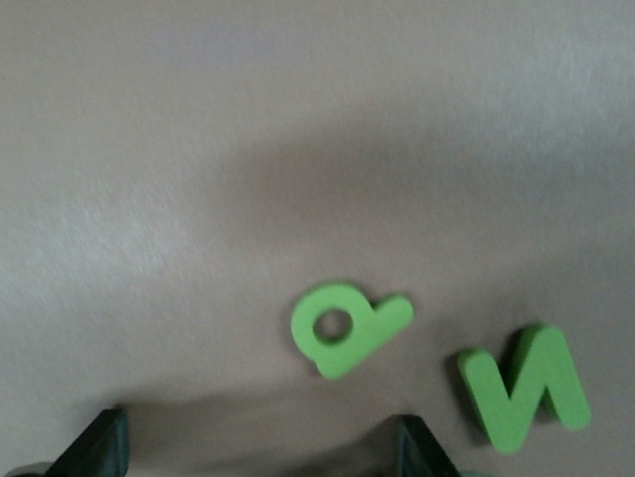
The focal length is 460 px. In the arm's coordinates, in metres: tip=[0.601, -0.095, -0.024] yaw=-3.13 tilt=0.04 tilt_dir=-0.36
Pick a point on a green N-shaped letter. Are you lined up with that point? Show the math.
Green N-shaped letter: at (543, 372)
Going straight down, the gripper lands at: (263, 436)
Error right in the picture ≈ 0.084 m
Error up in the picture ≈ 0.032 m
Picture right, in the arm's axes = (cos(yaw), sin(yaw)) = (cos(-3.13), sin(-3.13)) = (-1.000, -0.012)
Picture up, in the arm's axes = (-sin(yaw), cos(yaw)) = (0.012, -1.000)
Move = error right * picture right + error up * picture up = 0.084 * (-1.000, -0.012) + 0.032 * (0.012, -1.000) = (-0.084, -0.033) m
Goal = tip + move = (0.601, -0.095) + (-0.084, -0.033) = (0.517, -0.128) m
Length of the move = sqrt((-0.084)^2 + (-0.033)^2) = 0.090 m
Lined up (within 0.02 m)? 0.090 >= 0.02, so no
